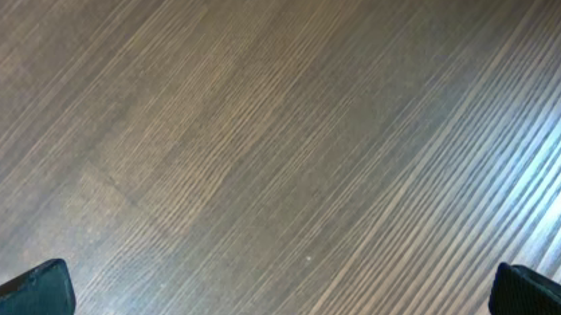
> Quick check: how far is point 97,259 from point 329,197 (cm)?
19.7 centimeters
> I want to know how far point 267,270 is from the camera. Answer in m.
0.362 meters
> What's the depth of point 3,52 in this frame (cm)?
37.9 centimeters
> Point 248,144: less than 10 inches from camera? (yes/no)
no
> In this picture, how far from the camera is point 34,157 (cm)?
37.4 centimeters
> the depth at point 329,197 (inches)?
14.3 inches
